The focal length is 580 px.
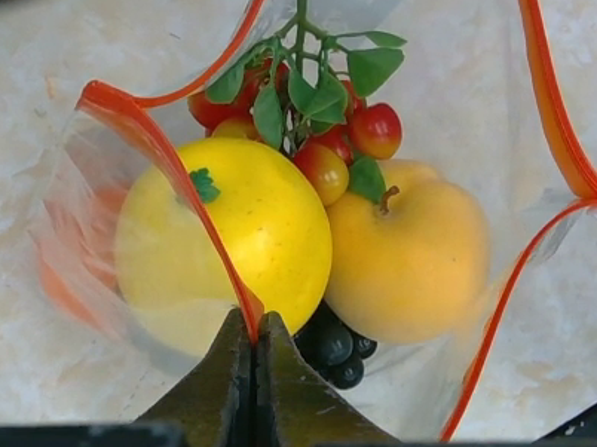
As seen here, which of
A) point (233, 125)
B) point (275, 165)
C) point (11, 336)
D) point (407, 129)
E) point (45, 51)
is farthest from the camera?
point (407, 129)

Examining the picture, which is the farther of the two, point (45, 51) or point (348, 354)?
point (45, 51)

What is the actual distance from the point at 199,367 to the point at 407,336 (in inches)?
5.88

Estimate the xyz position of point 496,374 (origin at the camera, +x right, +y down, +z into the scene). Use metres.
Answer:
(0.139, 0.107, 0.414)

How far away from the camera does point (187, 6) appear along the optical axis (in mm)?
408

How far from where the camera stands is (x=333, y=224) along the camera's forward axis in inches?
9.32

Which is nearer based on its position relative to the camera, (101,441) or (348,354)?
(101,441)

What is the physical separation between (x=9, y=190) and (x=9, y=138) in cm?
3.4

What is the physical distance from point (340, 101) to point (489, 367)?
0.274m

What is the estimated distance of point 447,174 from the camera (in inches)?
17.26

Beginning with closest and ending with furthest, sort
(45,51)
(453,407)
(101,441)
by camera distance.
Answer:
(101,441) < (45,51) < (453,407)

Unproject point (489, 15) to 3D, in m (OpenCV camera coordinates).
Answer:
(0.151, -0.165, 0.481)

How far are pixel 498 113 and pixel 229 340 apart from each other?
0.396m

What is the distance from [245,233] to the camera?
0.583ft

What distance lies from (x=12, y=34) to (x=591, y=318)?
0.456m

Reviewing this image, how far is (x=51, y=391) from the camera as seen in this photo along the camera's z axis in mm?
328

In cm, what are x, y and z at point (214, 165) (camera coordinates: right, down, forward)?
(-2.7, -1.9, 18.8)

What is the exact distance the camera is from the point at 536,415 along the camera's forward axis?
16.36 inches

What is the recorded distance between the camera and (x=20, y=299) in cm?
33.4

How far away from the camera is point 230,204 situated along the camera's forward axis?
0.181 m

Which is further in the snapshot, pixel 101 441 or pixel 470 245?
pixel 470 245

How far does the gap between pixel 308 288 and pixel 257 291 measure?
19 mm

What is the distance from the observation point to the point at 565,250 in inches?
17.84
